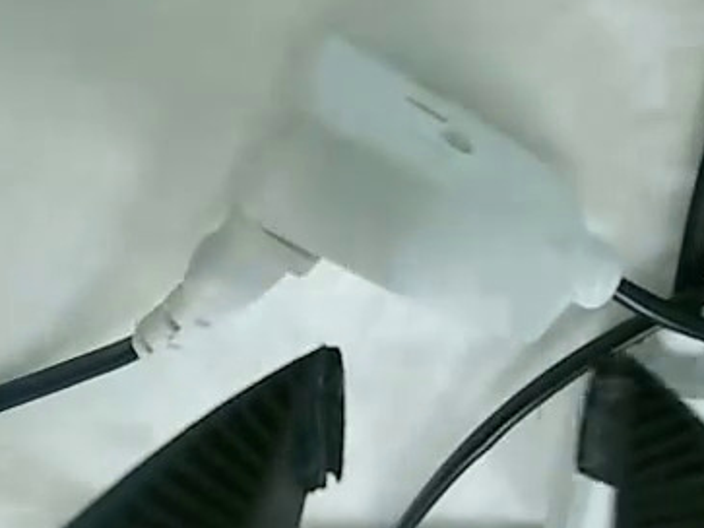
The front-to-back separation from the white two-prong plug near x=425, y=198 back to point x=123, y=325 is 0.029 metres.
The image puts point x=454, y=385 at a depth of 0.164 metres.
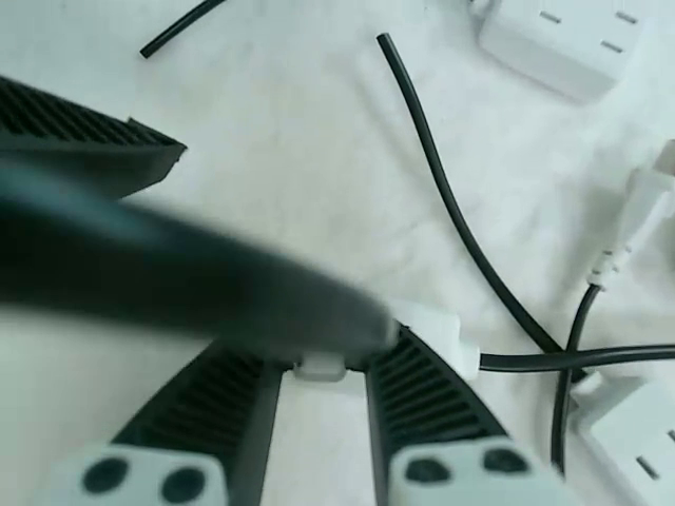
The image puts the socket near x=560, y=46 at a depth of 0.151 metres.
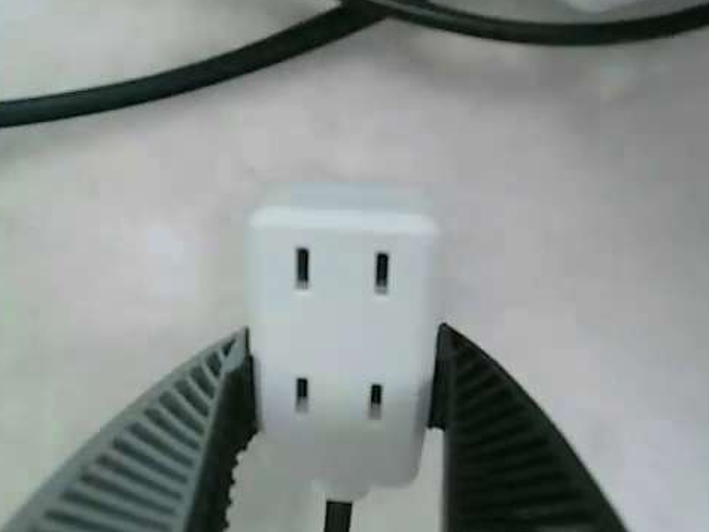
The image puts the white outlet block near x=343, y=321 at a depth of 0.109 metres.
